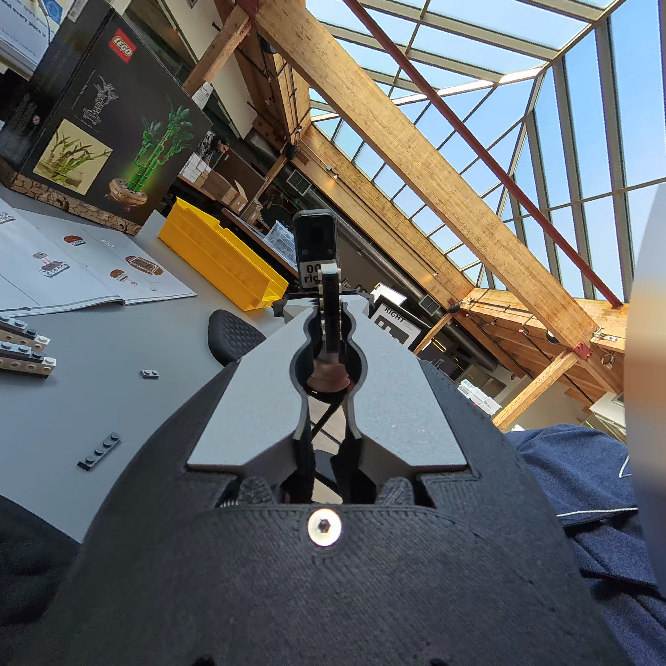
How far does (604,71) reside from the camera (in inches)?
163.56

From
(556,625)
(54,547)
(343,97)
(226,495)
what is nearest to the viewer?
(556,625)

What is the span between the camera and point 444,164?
4304 millimetres

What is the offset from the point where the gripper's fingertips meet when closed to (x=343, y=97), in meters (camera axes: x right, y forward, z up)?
(0.148, 3.883, 3.385)

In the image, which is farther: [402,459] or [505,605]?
[402,459]

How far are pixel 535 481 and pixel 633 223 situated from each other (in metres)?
7.012

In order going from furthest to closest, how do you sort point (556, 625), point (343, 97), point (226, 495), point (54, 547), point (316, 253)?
point (343, 97) > point (316, 253) > point (54, 547) > point (226, 495) > point (556, 625)

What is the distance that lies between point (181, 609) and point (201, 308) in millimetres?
525

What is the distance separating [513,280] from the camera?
4.744 metres

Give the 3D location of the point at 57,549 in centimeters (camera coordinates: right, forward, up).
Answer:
(-12.8, 13.0, -10.1)

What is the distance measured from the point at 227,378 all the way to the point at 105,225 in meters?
0.583

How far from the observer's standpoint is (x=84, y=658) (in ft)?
0.123

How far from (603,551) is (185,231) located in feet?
2.674

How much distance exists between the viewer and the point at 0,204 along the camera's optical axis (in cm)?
30.7

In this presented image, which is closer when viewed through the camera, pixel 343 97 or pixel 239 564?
pixel 239 564

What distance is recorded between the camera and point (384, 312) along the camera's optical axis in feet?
3.662

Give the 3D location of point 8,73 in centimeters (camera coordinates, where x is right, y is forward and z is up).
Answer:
(-127.6, 109.7, 101.8)

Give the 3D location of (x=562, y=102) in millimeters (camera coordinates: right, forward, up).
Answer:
(3938, 4795, 3962)

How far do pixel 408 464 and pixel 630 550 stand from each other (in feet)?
1.071

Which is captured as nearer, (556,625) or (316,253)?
(556,625)

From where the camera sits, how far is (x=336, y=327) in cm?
14.5

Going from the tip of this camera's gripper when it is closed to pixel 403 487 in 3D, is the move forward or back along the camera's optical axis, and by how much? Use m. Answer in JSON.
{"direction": "back", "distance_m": 0.094}

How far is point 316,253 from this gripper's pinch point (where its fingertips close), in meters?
0.161

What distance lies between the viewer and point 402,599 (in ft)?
0.138

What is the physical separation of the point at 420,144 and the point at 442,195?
821 mm

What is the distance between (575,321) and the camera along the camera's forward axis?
4939 millimetres

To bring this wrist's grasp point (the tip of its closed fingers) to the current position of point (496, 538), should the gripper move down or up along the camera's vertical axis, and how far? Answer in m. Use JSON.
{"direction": "down", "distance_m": 0.052}
